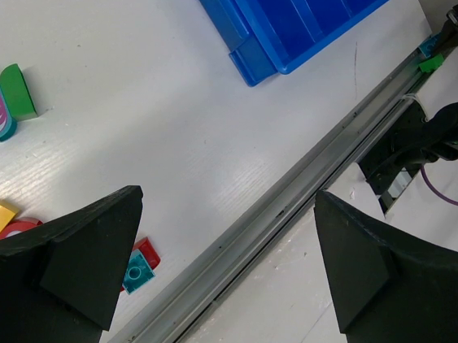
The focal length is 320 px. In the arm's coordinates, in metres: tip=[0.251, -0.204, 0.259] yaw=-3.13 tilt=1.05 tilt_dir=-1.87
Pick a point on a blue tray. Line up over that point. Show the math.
Blue tray: at (276, 13)
Spot straight below the gripper: (135, 191)
Gap right in the image: about 0.171 m
Gap up in the image: about 0.243 m
Image right, in the arm's axes = (cos(yaw), sin(yaw)) = (cos(-3.13), sin(-3.13)) = (-1.000, -0.012)
Image up, in the arm's axes = (-sin(yaw), cos(yaw)) = (0.012, -1.000)
Move = gap right * image right + gap up * image up = 0.171 * (-1.000, -0.012) + 0.243 * (0.012, -1.000) = (-0.168, -0.245) m
Goal = tip + move = (0.251, -0.204) + (-0.168, -0.245) = (0.083, -0.449) m
Length of the move = sqrt((-0.168)^2 + (-0.245)^2) = 0.297 m
Lined up before the move (within 0.02 m)? 0.297 >= 0.02, so no
